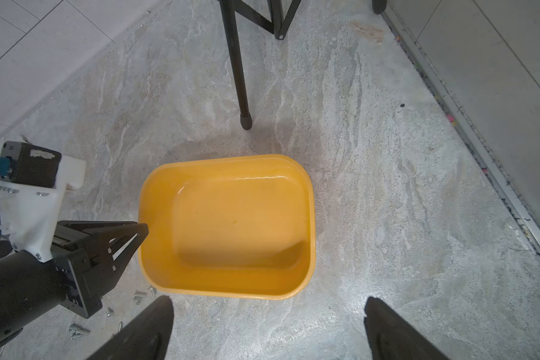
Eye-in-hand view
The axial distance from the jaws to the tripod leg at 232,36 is 19.6 centimetres.
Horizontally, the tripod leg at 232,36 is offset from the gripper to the left.
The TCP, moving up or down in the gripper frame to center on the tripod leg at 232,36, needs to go 12.8 centimetres up.
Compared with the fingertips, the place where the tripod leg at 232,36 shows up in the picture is higher.
